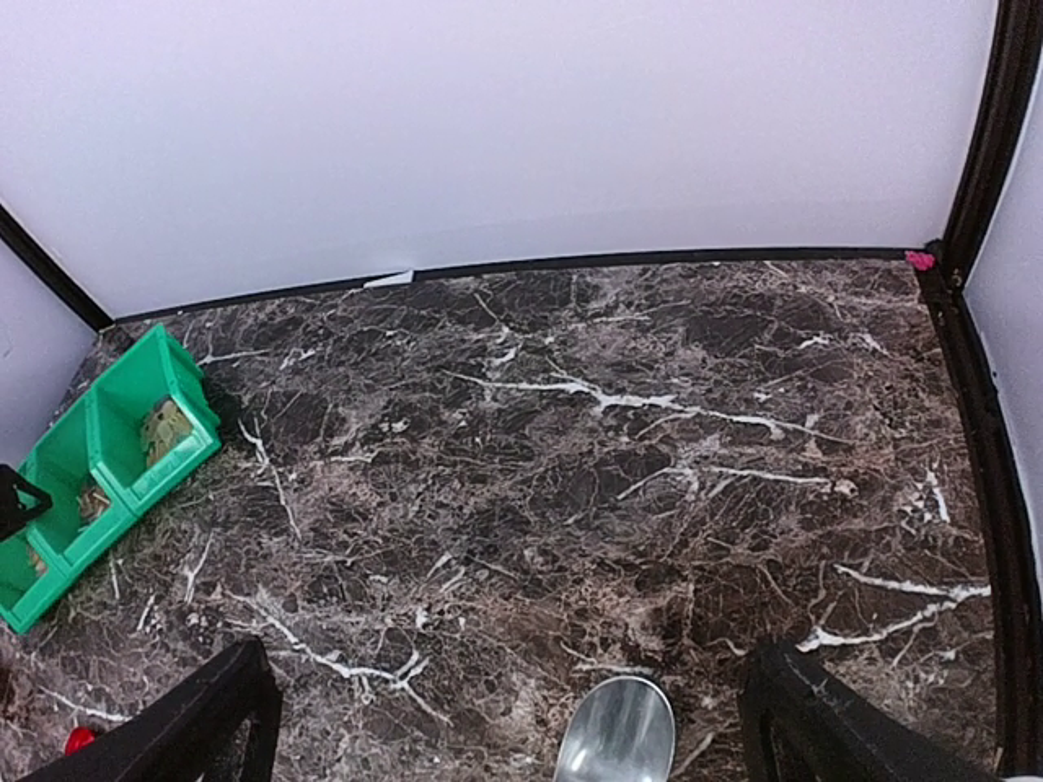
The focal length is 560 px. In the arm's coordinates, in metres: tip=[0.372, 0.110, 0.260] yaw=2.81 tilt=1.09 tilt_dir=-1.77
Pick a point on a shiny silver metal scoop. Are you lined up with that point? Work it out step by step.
Shiny silver metal scoop: at (621, 729)
Going straight down, the gripper lands at: (611, 714)
Gap right in the image ≈ 0.005 m
Gap up in the image ≈ -0.008 m
Image right, in the arm's axes = (cos(yaw), sin(yaw)) = (cos(2.81), sin(2.81)) = (-0.946, 0.326)
Image up, in the arm's axes = (-sin(yaw), cos(yaw)) = (-0.326, -0.946)
Move = gap right × image right + gap up × image up = 0.005 × (-0.946, 0.326) + (-0.008) × (-0.326, -0.946) = (-0.002, 0.009) m
Target = tip + move = (0.372, 0.110) + (-0.002, 0.009) = (0.370, 0.119) m
Distance to move = √((-0.002)² + 0.009²) = 0.009 m
Lined up (within 0.02 m)? 0.009 < 0.02, so yes
